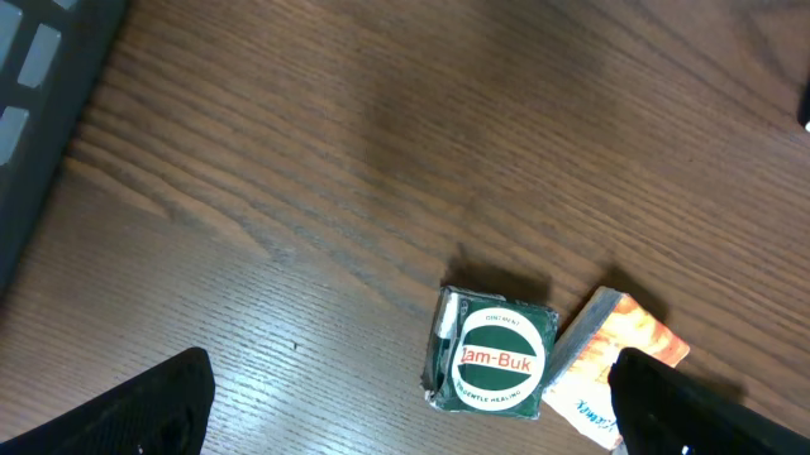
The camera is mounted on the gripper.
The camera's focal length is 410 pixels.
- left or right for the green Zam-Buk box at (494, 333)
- right
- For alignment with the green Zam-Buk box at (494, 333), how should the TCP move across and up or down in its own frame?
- right: 46 millimetres, down: 71 millimetres
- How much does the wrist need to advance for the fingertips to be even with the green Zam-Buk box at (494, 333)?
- about 98 millimetres
